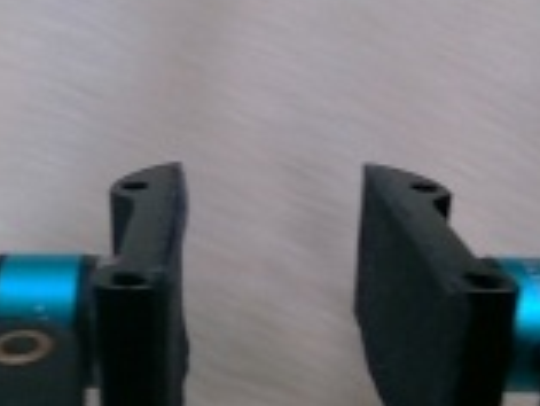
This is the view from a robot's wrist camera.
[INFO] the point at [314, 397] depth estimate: 164 mm
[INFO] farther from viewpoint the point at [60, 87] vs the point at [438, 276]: The point at [60, 87]
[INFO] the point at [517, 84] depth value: 205 mm
